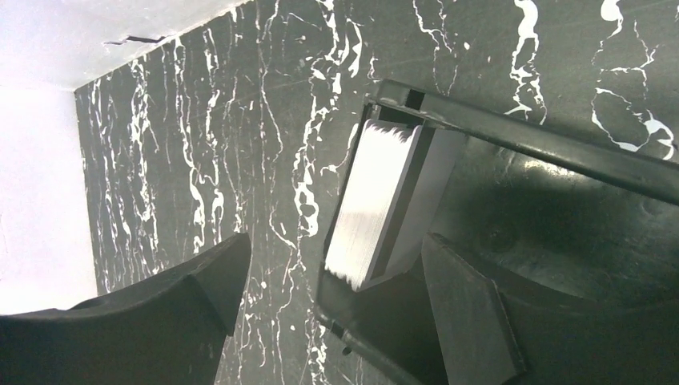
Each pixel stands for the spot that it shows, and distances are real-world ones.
Q: Compute the norm of the vector from point [405, 87] to point [113, 311].
A: 0.117 m
Q: which is nearer, point [653, 179] or point [113, 311]
A: Point [113, 311]
Q: Please tell me the depth of point [504, 95] as seen from the camera.
A: 0.184 m
